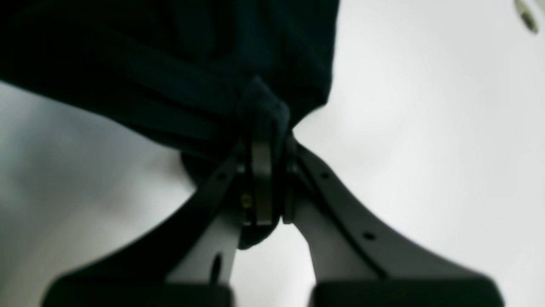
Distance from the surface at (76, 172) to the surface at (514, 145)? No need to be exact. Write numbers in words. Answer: Forty-two centimetres
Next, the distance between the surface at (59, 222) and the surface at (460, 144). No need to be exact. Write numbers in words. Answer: Thirty-six centimetres
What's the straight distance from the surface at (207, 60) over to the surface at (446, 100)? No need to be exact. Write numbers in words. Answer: Twenty-four centimetres
